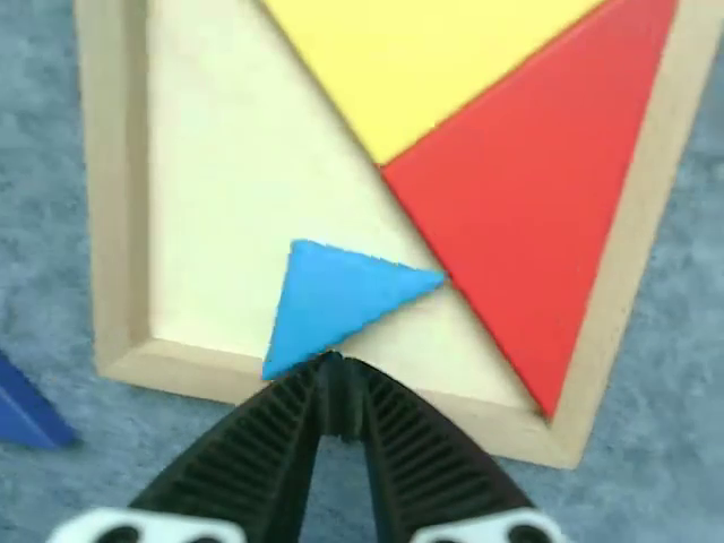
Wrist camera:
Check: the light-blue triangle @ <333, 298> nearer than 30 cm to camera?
yep
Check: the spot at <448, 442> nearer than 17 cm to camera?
yep
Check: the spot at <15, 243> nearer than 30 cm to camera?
yep
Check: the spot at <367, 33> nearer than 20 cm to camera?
yep
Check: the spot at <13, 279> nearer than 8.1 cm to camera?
nope
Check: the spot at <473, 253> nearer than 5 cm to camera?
nope
